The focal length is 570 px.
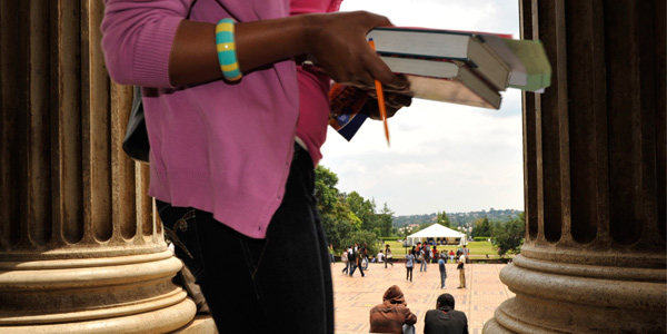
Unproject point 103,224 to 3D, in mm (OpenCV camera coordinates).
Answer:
(-1442, 360, 3574)

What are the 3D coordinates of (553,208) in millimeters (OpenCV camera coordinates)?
(1193, 227, 3092)

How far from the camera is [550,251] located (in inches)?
116

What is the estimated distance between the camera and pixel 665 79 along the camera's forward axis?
2646mm

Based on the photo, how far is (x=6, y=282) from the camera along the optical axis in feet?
10.3

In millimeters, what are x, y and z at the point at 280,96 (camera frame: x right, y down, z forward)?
(-87, -116, 938)

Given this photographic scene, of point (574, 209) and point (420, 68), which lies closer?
point (420, 68)

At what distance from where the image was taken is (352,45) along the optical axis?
845 millimetres

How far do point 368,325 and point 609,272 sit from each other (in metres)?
11.9

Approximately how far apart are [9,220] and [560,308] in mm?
3247

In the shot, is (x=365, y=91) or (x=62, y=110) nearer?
(x=365, y=91)

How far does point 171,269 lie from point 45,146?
1.10 m

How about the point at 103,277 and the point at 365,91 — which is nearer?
the point at 365,91

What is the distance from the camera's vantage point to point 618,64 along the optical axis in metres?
2.77

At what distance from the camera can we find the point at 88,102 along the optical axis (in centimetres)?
354

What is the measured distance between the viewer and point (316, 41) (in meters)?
0.87

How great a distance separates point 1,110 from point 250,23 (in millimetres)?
3287

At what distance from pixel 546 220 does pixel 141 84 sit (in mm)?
2683

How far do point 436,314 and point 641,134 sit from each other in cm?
424

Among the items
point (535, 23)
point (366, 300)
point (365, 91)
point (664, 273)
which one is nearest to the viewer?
point (365, 91)

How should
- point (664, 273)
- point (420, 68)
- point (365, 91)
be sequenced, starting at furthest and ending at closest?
point (664, 273), point (365, 91), point (420, 68)

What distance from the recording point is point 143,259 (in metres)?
3.52

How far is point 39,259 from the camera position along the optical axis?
3.35 meters
